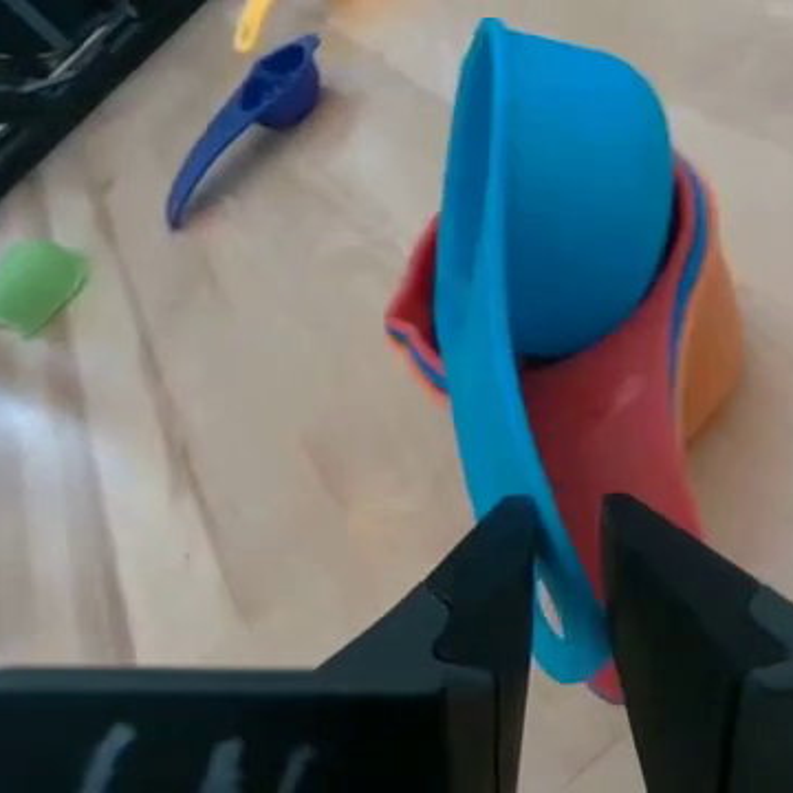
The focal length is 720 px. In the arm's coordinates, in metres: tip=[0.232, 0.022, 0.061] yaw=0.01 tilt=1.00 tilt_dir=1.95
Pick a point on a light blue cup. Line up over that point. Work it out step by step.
Light blue cup: at (556, 210)
Spot straight below the gripper: (700, 629)
Gap right in the image ≈ 0.006 m (measured in the arm's xy plane; from this camera angle, the point appears left of the landing spot)
Gap up in the image ≈ 0.056 m
Image right, in the arm's axes = (cos(yaw), sin(yaw)) = (cos(0.01), sin(0.01)) = (1.000, 0.010)
Image up, in the arm's axes = (-sin(yaw), cos(yaw)) = (-0.010, 1.000)
Move = gap right * image right + gap up * image up = 0.006 * (1.000, 0.010) + 0.056 * (-0.010, 1.000) = (0.005, 0.056) m
New position = tip + move = (0.232, 0.022) + (0.005, 0.056) = (0.237, 0.078) m
Length of the move = sqrt(0.005^2 + 0.056^2) = 0.056 m
Already lined up (within 0.02 m)? 0.056 >= 0.02, so no
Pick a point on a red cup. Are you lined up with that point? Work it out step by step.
Red cup: at (604, 443)
Spot straight below the gripper: (700, 629)
Gap right in the image ≈ -0.001 m
Gap up in the image ≈ 0.024 m
Image right, in the arm's axes = (cos(yaw), sin(yaw)) = (cos(0.01), sin(0.01)) = (1.000, 0.010)
Image up, in the arm's axes = (-sin(yaw), cos(yaw)) = (-0.010, 1.000)
Move = gap right * image right + gap up * image up = -0.001 * (1.000, 0.010) + 0.024 * (-0.010, 1.000) = (-0.001, 0.024) m
New position = tip + move = (0.232, 0.022) + (-0.001, 0.024) = (0.231, 0.046) m
Length of the move = sqrt((-0.001)^2 + 0.024^2) = 0.024 m
Lined up (within 0.02 m)? 0.024 >= 0.02, so no
